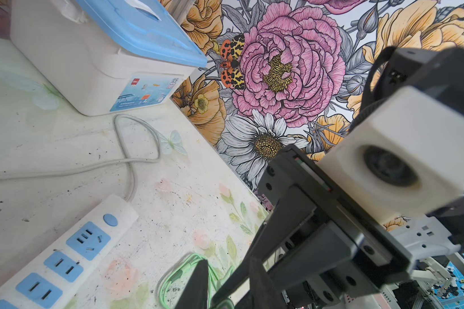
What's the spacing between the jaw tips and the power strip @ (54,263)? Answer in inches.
8.6
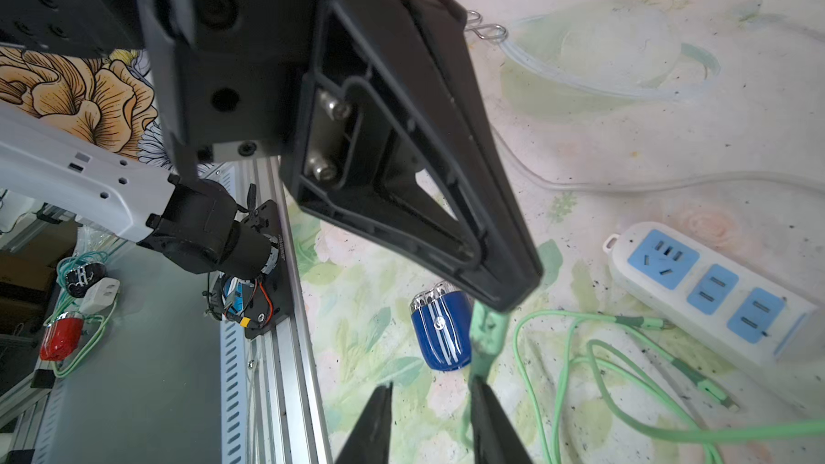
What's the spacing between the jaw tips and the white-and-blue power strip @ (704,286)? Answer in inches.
8.8
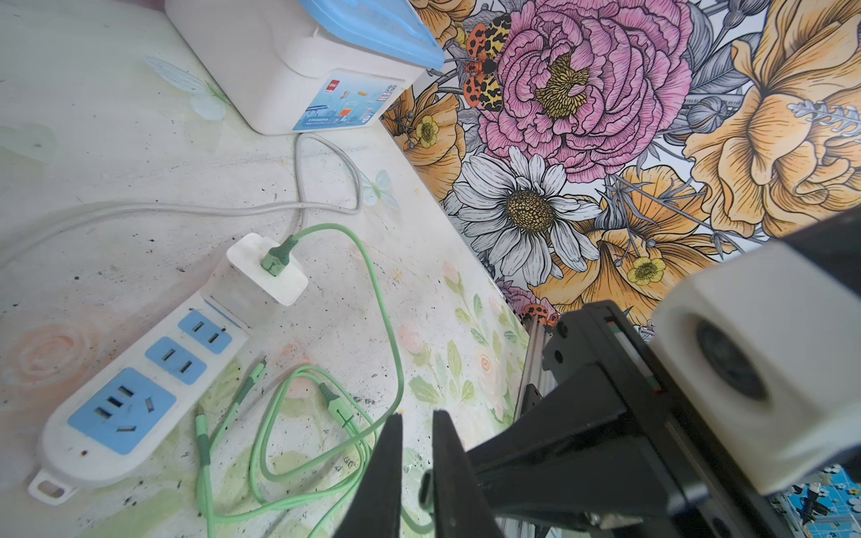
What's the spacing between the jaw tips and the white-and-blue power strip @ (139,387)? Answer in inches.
7.8
